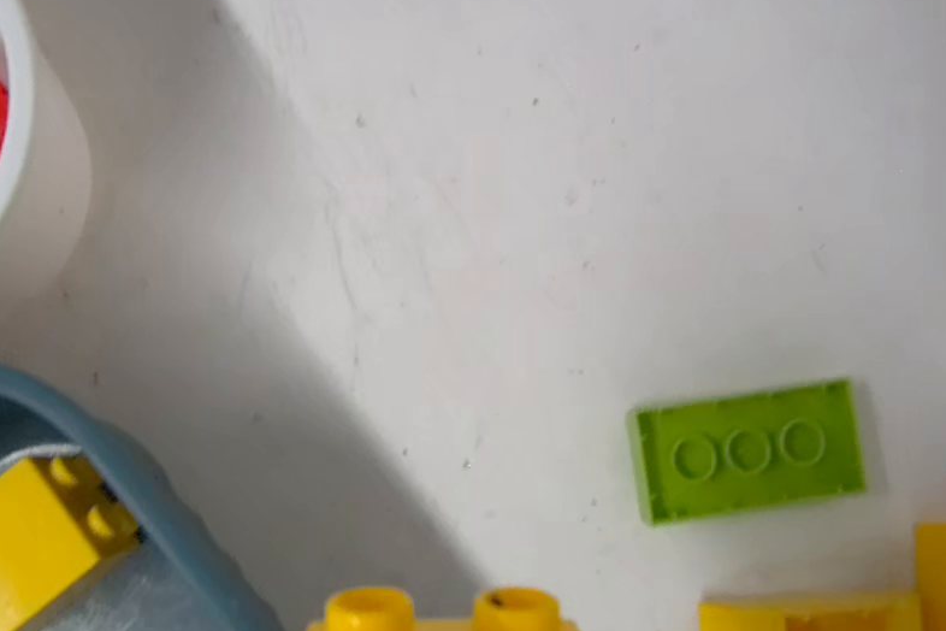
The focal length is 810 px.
Next: overall length of the glossy lime oblong brick at (739, 453). Around 6.5 cm.
the small square yellow plastic brick at (41, 529) vs the glossy lime oblong brick at (739, 453), which is further away The glossy lime oblong brick.
